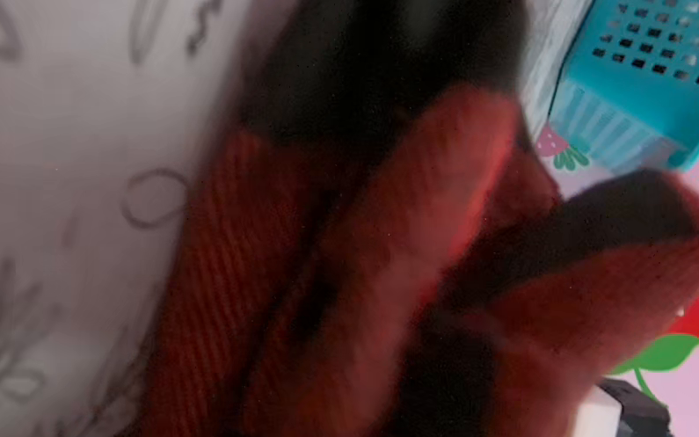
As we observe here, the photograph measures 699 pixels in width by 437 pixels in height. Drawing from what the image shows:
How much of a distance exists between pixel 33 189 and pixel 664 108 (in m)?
0.482

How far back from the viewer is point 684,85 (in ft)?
1.470

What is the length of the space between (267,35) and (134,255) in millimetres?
24

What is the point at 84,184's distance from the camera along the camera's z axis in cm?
4.1

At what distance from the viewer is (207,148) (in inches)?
2.17

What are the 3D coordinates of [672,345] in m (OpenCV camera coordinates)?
(0.349, 0.132, 0.726)

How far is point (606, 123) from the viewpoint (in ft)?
1.707

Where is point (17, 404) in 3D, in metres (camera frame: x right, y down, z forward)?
(-0.027, 0.014, 0.044)

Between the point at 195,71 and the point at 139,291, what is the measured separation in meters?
0.021

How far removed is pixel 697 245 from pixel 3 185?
2.95 inches

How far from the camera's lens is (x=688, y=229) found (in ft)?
0.255

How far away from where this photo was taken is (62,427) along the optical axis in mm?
52

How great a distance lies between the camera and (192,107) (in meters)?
0.050

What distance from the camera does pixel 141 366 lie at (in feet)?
0.201

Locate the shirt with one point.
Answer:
(383, 249)
